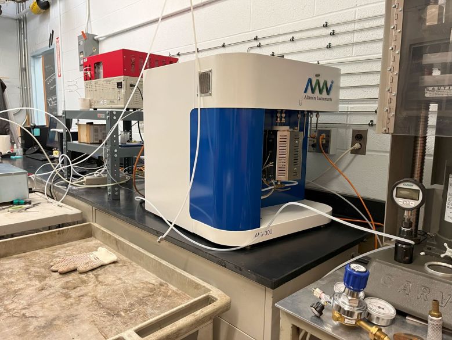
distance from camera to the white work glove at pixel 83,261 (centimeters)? 139 centimeters
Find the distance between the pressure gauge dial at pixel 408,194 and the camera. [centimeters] 105 centimeters
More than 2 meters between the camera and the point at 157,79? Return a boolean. False
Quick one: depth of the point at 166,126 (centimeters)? 138 centimeters
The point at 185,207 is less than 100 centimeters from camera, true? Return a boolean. False
